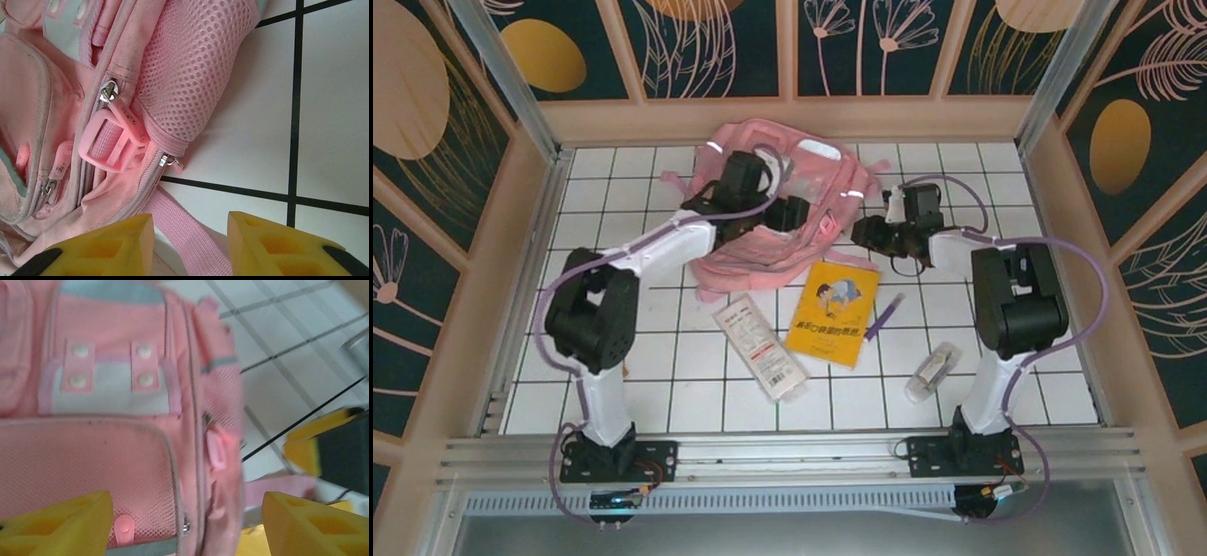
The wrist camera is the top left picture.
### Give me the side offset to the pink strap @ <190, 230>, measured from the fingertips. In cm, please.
0.2 centimetres to the right

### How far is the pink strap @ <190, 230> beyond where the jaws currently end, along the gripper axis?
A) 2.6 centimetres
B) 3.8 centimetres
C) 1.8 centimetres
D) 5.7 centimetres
B

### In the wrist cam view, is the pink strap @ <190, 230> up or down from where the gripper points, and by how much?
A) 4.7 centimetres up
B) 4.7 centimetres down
B

